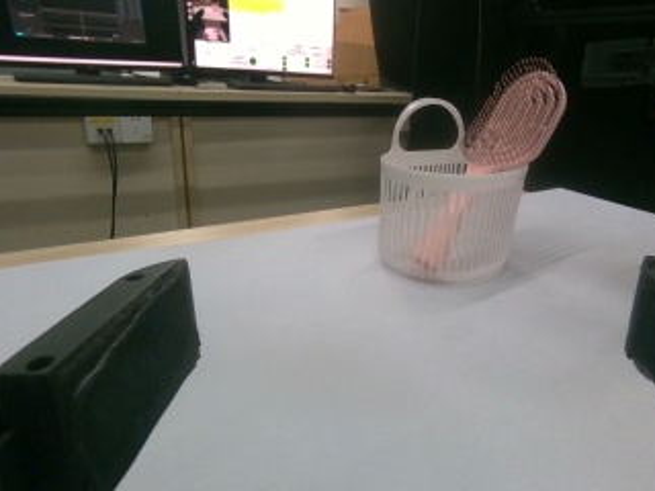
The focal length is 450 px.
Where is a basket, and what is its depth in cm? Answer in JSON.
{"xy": [449, 209], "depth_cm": 34.2}
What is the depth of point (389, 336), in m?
0.294
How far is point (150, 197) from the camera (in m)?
1.384
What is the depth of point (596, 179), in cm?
125.0
